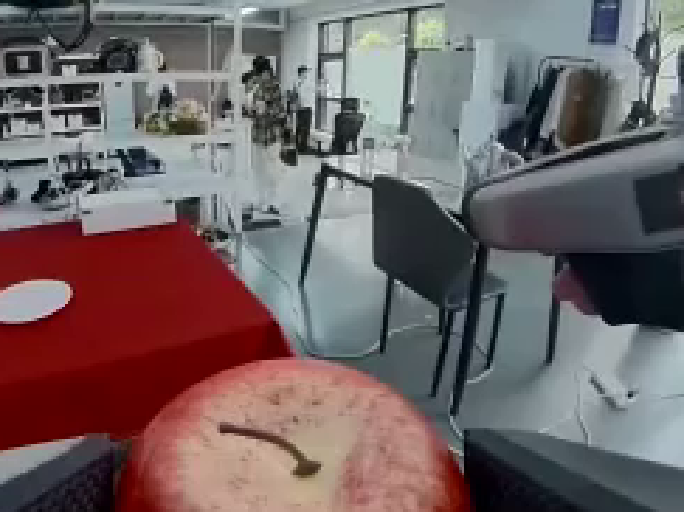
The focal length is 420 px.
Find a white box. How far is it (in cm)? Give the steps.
Location: (99, 209)
Edges: (79, 216), (171, 203)
Size in pixels = √((171 - 79)² + (216 - 203)²) = 93 px
True size ≈ 23.9 cm
Distance from the camera = focal length × true size / size in pixels = 420 × 23.9 / 93 = 107.9 cm
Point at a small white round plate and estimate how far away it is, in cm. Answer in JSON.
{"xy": [23, 305], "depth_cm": 69.9}
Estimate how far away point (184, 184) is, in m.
3.06
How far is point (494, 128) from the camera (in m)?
4.12
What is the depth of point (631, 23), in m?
3.10
